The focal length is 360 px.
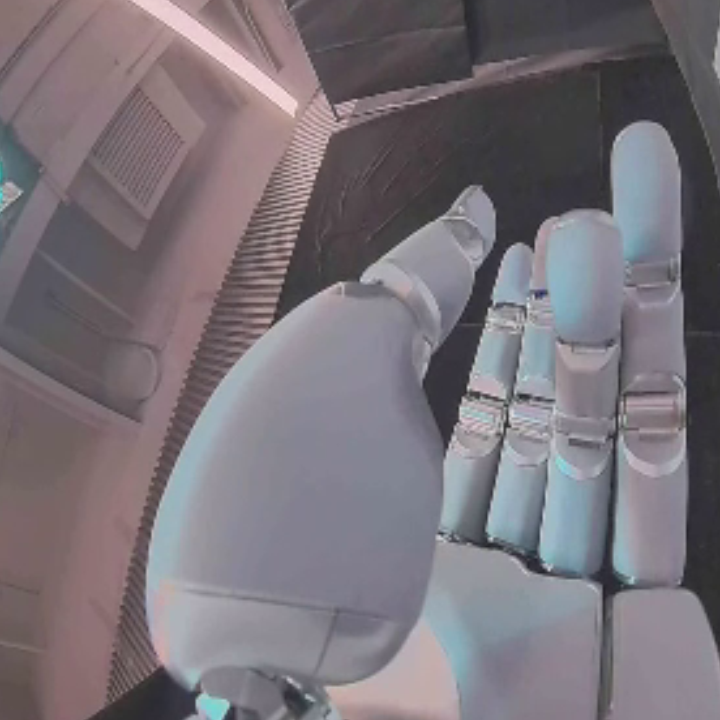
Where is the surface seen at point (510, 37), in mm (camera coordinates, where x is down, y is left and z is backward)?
(-852, -465, -900)

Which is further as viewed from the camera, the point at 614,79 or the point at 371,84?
the point at 371,84

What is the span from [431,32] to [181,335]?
1.47m

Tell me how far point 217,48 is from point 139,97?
555mm

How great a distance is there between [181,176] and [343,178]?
1.10 metres

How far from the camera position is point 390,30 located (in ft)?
3.36

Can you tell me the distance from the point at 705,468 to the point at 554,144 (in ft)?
2.44

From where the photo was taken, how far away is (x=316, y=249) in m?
1.18

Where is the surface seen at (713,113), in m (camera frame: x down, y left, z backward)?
(-0.194, -0.339, -0.198)

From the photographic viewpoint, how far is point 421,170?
3.396ft

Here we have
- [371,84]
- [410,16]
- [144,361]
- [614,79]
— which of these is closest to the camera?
[614,79]

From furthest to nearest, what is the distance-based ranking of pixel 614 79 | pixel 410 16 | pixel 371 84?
1. pixel 371 84
2. pixel 410 16
3. pixel 614 79

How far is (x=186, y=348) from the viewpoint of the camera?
158.1 centimetres

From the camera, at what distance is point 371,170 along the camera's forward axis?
117.0 cm

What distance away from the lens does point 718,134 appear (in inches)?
7.60

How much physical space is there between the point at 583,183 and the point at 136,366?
190.0 cm

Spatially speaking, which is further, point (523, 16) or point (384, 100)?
point (384, 100)

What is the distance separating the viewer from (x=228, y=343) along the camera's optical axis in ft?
4.31

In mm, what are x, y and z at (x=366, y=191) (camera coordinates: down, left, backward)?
(-455, -15, -1147)

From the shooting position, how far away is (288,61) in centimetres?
211.1

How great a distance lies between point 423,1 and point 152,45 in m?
1.36

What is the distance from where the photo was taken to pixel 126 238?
1611 mm
